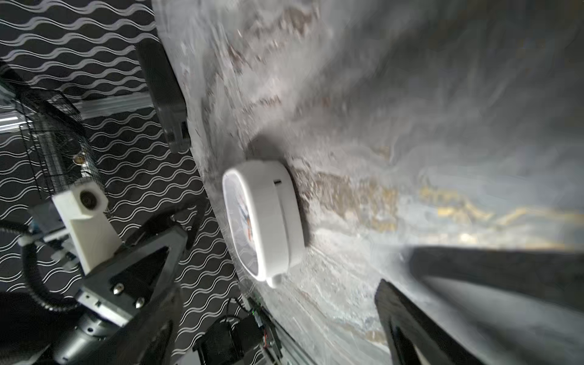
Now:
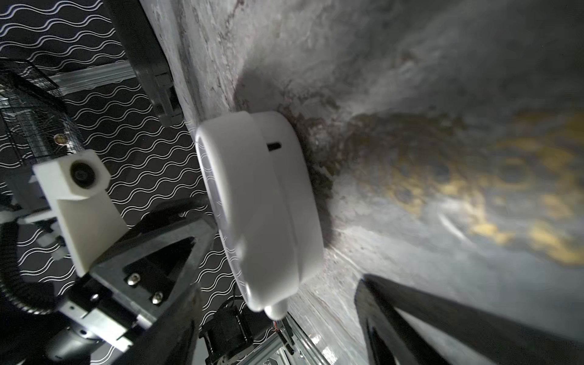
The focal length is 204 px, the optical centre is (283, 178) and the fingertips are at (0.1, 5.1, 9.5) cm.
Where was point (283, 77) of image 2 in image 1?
[283, 146]
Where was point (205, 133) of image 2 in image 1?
[240, 174]
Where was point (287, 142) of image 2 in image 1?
[284, 179]
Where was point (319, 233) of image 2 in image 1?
[302, 236]
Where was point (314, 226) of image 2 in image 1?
[299, 232]
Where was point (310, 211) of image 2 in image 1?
[297, 222]
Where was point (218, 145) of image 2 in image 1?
[250, 182]
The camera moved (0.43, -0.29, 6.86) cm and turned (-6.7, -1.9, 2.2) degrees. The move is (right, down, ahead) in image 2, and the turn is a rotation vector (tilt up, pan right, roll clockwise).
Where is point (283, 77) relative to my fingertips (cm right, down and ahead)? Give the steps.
Match in image 1: (283, 146)
Lens distortion: small, but non-square pixels can throw off triangulation
Depth: about 8.8 cm
Right of the camera: about 0.0 cm
Down from the camera: about -4.1 cm
From the fingertips = (right, down, depth) - fingertips = (0.0, -4.1, 8.8) - (0.1, 5.1, 9.5) = (-0.1, -9.2, -0.7) cm
Between the fingers? no
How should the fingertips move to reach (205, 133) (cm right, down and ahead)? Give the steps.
Match in image 1: (240, 174)
Lens distortion: small
With the camera's turn undone = (240, 174) rotated by (6.7, 1.9, -2.2) degrees = (246, 152)
Disparity in x = 246 - 205 = 41 px
Pixels from centre = 246 - 283 = -37 px
Depth = (focal length * move right - pixels from centre * move ahead) / disparity = (204 * 0.43 - (-37) * 6.86) / 41 = (87.72 - (-253.82)) / 41 = 341.54 / 41 = 8.3 cm
Right of the camera = (x - centre x) * depth / focal length = (205 - 283) * 8.3 / 204 = -3.2 cm
Down from the camera = (y - centre y) * depth / focal length = (133 - 178) * 8.3 / 204 = -1.8 cm
From the fingertips = (right, down, depth) - fingertips = (-3.2, -1.8, 8.3) - (0.1, 5.1, 9.5) = (-3.3, -6.9, -1.2) cm
Between the fingers? no
